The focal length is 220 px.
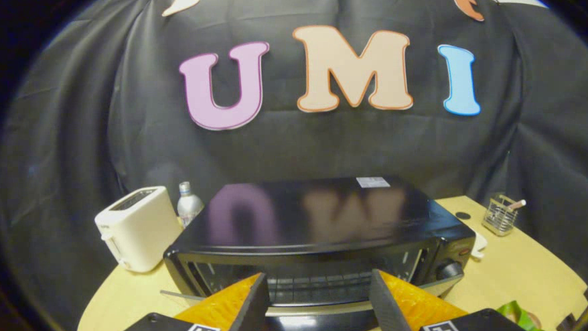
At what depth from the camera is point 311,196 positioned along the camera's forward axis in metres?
0.291

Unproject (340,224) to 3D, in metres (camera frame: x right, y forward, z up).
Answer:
(0.047, 0.211, -0.069)

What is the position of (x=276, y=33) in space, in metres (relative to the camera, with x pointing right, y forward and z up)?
(-0.067, 0.534, 0.447)

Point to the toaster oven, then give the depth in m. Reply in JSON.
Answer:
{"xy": [318, 230], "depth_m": 0.204}

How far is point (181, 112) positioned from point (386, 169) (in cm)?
67.8

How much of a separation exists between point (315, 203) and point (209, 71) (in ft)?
1.883

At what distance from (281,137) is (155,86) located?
49.8cm

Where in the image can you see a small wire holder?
(501, 213)

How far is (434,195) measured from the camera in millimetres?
654

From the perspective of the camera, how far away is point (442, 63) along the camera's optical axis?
52.9 cm

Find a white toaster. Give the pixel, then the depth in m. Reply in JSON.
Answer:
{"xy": [136, 226], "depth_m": 0.351}

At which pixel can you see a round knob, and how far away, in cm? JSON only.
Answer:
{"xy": [449, 270], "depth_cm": 16.3}

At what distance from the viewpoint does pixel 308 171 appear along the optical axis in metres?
0.649

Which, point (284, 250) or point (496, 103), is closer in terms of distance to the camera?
point (284, 250)

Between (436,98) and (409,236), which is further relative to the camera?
(436,98)

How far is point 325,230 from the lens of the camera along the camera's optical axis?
20.2 cm

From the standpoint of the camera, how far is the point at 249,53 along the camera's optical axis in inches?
21.89

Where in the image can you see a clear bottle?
(188, 202)

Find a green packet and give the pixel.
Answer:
[519,318]

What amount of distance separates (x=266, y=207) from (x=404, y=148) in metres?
0.529

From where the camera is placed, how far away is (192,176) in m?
0.665

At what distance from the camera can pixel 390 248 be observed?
166 millimetres

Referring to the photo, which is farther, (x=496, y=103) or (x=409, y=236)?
(x=496, y=103)
